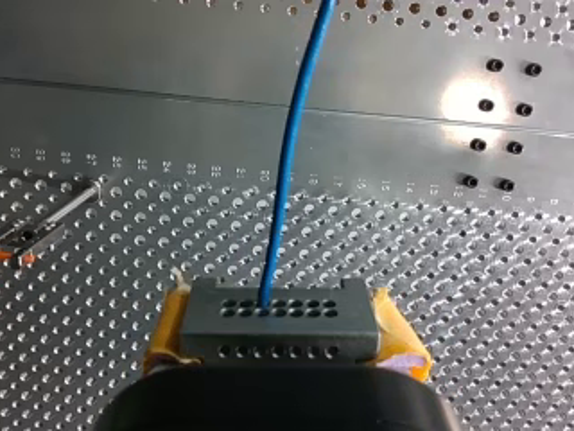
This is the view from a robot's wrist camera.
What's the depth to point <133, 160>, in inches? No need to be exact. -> 17 inches.
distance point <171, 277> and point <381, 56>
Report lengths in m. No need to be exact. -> 0.25 metres.
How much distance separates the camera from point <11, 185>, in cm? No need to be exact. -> 43 centimetres.
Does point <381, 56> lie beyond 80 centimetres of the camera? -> No.
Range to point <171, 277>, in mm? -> 462 millimetres.
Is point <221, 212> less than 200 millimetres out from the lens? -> No.
